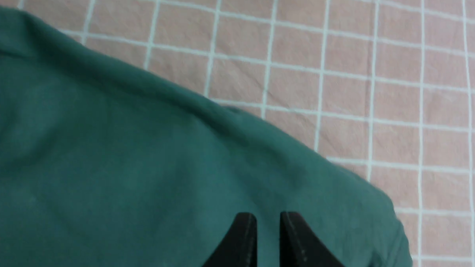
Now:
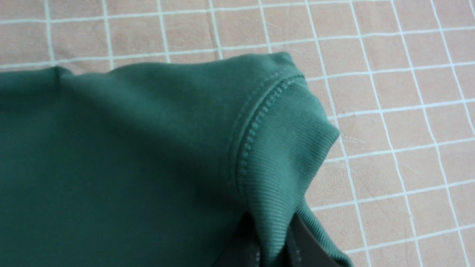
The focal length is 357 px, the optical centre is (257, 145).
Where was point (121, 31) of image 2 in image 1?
[284, 40]
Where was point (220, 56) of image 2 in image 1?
[372, 87]
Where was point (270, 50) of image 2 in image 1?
[421, 91]
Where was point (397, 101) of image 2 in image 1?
out of view
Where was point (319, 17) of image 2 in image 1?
out of view
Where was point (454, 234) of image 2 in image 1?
out of view
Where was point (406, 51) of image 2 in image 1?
out of view
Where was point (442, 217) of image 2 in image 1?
out of view
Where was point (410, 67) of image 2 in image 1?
out of view
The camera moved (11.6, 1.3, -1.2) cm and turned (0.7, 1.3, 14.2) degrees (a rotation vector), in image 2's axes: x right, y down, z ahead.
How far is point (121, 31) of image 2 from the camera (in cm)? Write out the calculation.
In image 1: (284, 40)
Lens distortion: small
Without the rotation = (284, 40) rotated by (-0.7, -1.3, -14.2) degrees = (250, 42)
Shift in x = 250 − 121 = 129 px
Pixels from centre = 250 − 257 = -7 px
Depth = (focal length × move right − pixels from centre × move ahead) / shift = (357 × 11.6 − (-7) × (-1.2)) / 129 = (4141.2 − 8.4) / 129 = 4132.8 / 129 = 32.0 cm
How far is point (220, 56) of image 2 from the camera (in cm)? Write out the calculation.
In image 1: (372, 87)
Lens distortion: small
Without the rotation = (372, 87) rotated by (-0.7, -1.3, -14.2) degrees = (346, 67)
Shift in x = 346 − 220 = 126 px
Pixels from centre = 346 − 257 = 89 px
Depth = (focal length × move right − pixels from centre × move ahead) / shift = (357 × 11.6 − 89 × (-1.2)) / 126 = (4141.2 − (-106.8)) / 126 = 4248 / 126 = 33.7 cm
